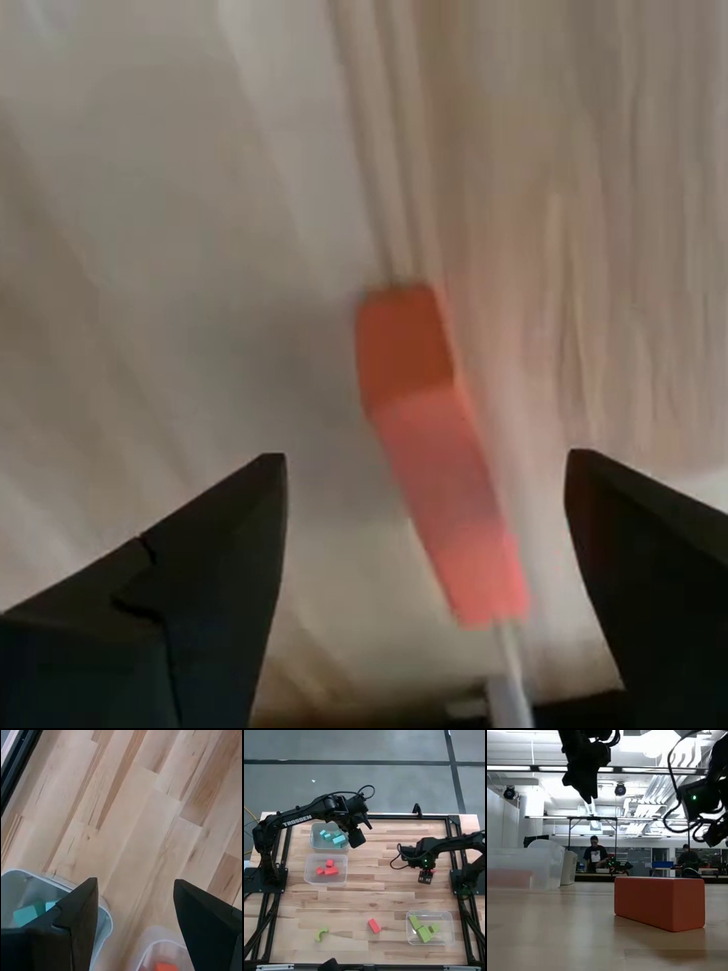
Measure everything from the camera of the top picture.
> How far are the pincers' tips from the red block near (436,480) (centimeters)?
Around 0.3cm to the red block near (436,480).
